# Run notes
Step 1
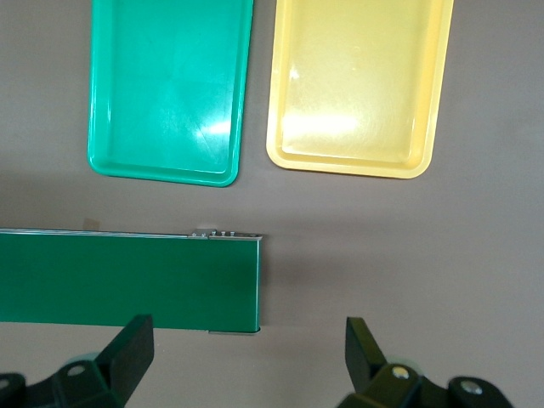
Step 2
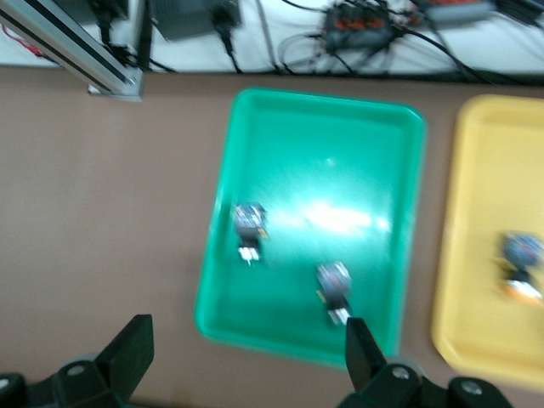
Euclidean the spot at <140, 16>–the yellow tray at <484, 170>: 20.8 in
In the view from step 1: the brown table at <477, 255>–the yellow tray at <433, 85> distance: 11.7 in
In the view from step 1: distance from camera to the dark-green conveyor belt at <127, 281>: 20.4 in
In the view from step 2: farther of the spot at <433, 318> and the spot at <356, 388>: the spot at <433, 318>
